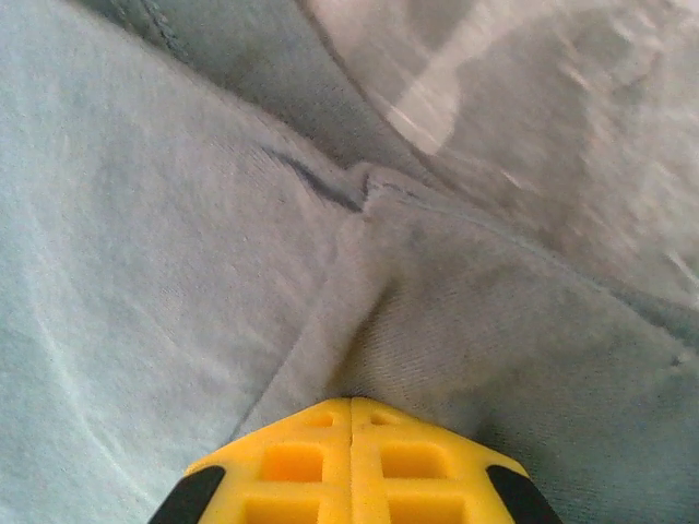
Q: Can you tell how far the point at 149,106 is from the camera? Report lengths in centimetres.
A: roughly 8.6 centimetres
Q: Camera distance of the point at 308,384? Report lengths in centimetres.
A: roughly 8.9 centimetres
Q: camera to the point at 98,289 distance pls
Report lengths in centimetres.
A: roughly 10.5 centimetres
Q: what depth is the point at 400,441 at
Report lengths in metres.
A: roughly 0.072 metres
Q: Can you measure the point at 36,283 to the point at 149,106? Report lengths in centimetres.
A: roughly 6.3 centimetres
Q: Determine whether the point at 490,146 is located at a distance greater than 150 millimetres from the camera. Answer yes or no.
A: no
